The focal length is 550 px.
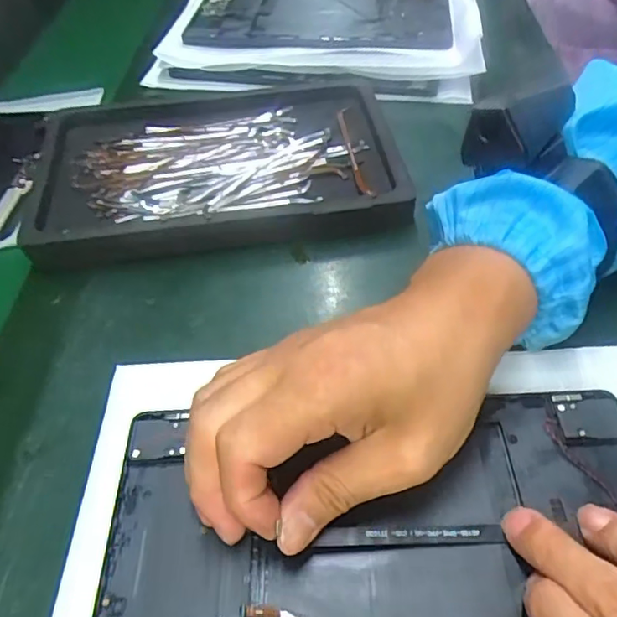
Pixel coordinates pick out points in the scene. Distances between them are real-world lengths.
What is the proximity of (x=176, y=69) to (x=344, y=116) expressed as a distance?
158 mm

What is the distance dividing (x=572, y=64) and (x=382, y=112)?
565mm

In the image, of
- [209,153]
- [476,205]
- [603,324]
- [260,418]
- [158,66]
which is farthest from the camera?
[158,66]

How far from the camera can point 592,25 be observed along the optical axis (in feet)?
2.64

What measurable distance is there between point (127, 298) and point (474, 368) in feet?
0.68

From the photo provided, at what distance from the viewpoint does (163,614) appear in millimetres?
219

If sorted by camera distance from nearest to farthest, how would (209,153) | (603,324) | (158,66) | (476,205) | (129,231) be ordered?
(476,205) → (603,324) → (129,231) → (209,153) → (158,66)

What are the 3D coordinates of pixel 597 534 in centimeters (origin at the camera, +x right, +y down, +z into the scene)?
(11.7, 9.1, 22.2)

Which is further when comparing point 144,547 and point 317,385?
point 144,547

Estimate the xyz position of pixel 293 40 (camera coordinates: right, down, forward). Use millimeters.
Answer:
(-13, -229, 470)

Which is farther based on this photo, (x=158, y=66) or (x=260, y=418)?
(x=158, y=66)

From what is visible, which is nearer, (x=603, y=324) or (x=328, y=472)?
(x=328, y=472)

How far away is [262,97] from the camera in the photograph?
43.3cm

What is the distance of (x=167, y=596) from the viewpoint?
22.3 centimetres

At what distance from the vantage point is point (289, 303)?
32.2 centimetres

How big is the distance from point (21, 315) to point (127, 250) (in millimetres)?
72

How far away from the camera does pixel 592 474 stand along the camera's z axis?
0.25 metres

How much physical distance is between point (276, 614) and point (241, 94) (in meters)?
0.37

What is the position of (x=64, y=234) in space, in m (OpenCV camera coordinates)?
(-0.146, -0.045, 0.329)

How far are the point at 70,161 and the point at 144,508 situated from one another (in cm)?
26.6

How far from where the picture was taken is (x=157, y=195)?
1.170ft

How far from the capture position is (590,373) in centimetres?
27.8

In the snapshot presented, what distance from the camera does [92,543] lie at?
23.9 centimetres
